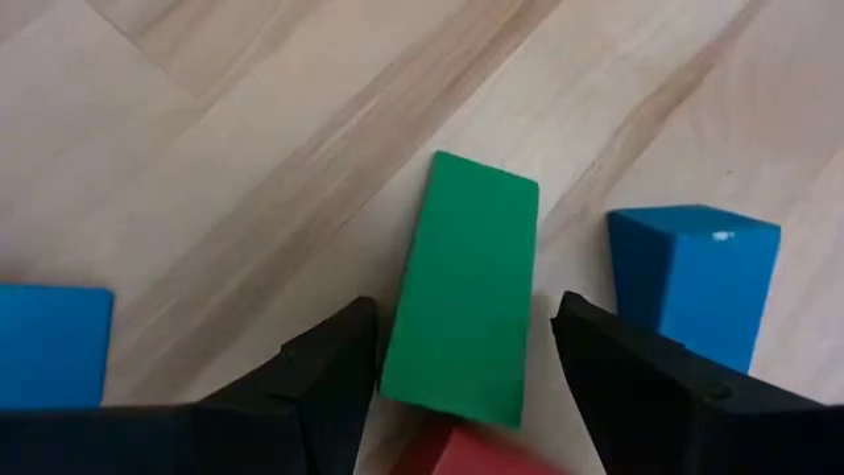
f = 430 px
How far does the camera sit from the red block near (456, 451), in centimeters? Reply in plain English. The distance between the lens and the red block near (456, 451) is 8.5 cm.
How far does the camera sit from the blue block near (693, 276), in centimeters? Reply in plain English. The distance between the lens and the blue block near (693, 276) is 9.5 cm.
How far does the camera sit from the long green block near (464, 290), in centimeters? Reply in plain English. The distance between the lens and the long green block near (464, 290) is 9.3 cm.
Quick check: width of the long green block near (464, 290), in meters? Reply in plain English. From the image, the width of the long green block near (464, 290) is estimated at 0.029 m.
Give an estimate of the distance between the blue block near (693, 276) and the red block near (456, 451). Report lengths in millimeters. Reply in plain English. Going straight from the blue block near (693, 276) to the red block near (456, 451) covers 64 mm.
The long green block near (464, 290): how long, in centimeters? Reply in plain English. The longest visible dimension of the long green block near (464, 290) is 6.0 cm.
